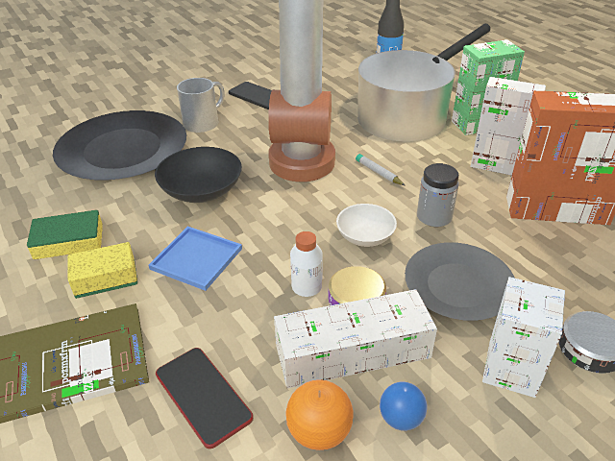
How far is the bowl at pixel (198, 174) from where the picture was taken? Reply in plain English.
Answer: I'd estimate 44.4in.
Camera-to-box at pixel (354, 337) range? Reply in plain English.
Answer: 29.2in or so.
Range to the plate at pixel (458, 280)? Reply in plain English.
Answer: It's about 35.4in away.
